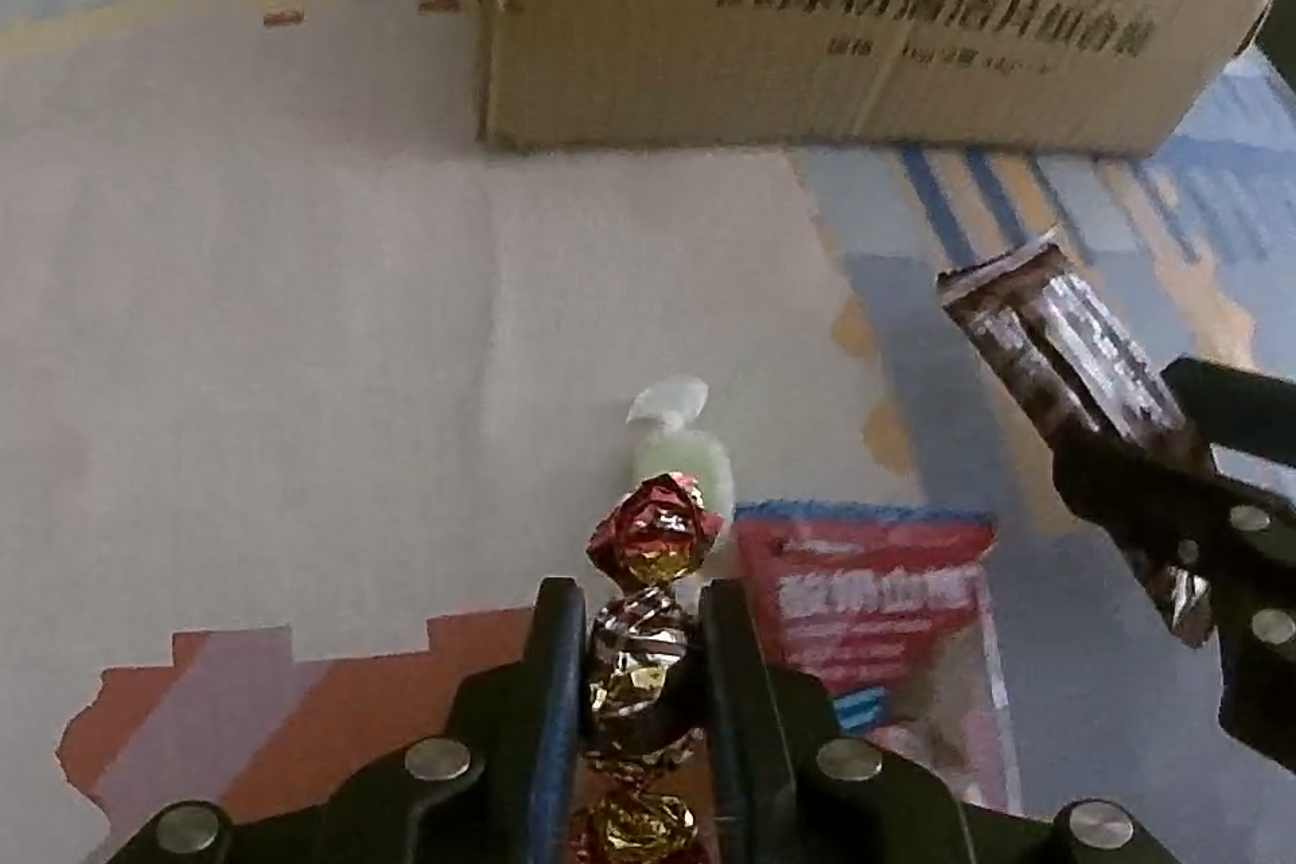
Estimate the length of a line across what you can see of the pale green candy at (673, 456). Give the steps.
Actual size ≈ 1.9 cm
Edge pixels: (630, 465), (724, 446)
Size in pixels = sqrt((724 - 630)^2 + (465 - 446)^2) = 96 px
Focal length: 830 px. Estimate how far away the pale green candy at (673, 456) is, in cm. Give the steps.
Depth = focal length * actual size / size in pixels = 830 * 1.9 / 96 = 16.4 cm
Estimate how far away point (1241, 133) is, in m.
0.279
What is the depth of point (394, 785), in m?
0.069
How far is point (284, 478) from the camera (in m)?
0.153
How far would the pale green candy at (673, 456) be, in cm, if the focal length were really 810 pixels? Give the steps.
Depth = focal length * actual size / size in pixels = 810 * 1.9 / 96 = 16.0 cm
